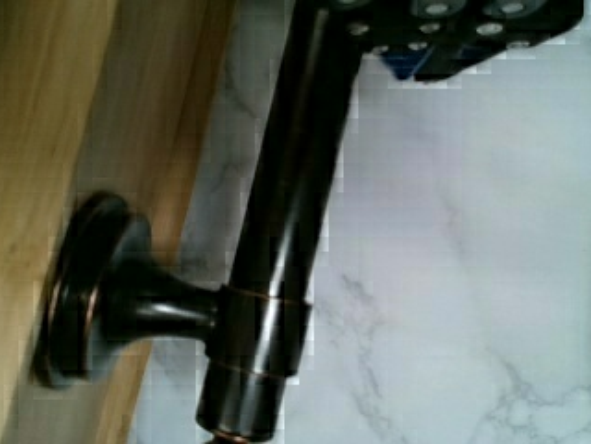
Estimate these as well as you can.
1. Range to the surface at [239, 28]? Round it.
about 25 centimetres
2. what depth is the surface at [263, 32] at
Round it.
about 24 centimetres
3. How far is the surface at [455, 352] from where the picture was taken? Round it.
about 24 centimetres
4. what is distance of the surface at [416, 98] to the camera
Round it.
about 25 centimetres
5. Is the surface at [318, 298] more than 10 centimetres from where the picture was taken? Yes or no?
yes
